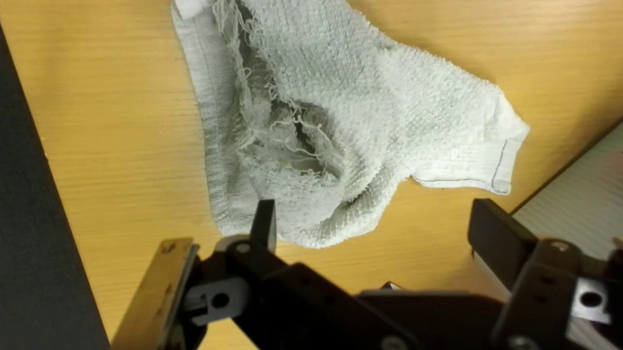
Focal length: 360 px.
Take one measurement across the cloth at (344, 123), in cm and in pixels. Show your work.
Actual size ≈ 26.4 cm
Opposite edges: (202, 123), (524, 123)
Size in the image = 524 - 202 = 322 px
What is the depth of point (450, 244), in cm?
36.8
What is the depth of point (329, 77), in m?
0.23
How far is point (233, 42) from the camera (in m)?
0.23
